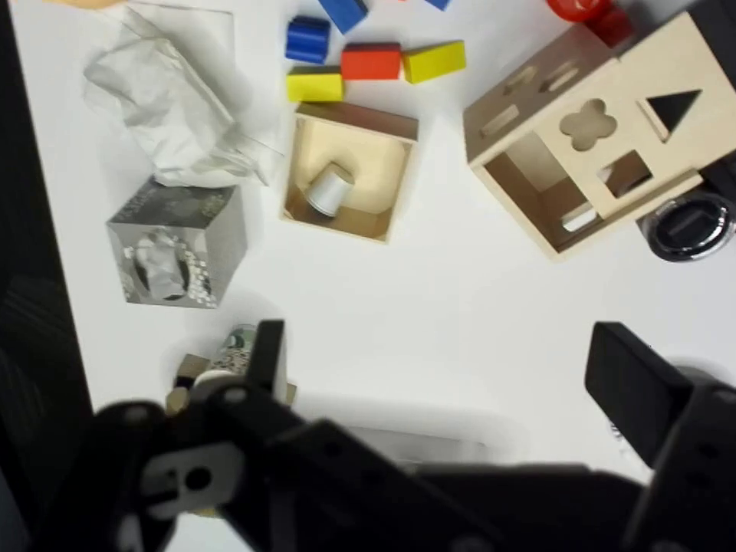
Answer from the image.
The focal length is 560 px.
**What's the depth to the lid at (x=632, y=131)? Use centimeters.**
Around 48.1 centimeters.

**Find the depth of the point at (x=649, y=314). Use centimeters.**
Around 74.3 centimeters.

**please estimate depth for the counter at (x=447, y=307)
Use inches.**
It's 30.3 inches away.

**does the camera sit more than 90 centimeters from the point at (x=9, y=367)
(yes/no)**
yes

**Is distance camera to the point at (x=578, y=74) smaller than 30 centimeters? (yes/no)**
no

